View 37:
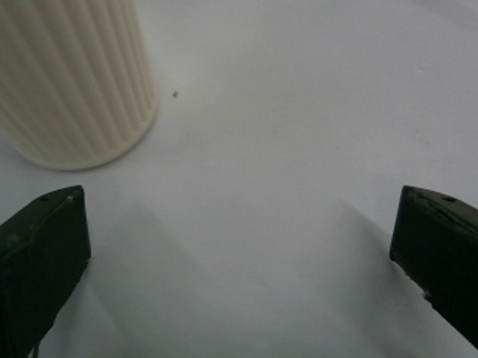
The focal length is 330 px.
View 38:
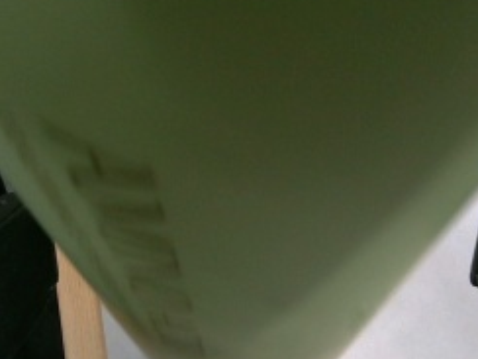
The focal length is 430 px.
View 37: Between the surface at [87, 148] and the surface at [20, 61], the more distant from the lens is the surface at [87, 148].
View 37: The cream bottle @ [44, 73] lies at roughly 74 mm from the camera.
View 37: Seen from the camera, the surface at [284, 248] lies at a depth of 103 mm.
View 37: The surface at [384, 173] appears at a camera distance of 118 mm.
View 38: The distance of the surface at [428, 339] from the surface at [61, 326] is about 157 mm.
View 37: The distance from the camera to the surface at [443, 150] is 124 mm.
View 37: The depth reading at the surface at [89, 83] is 84 mm.
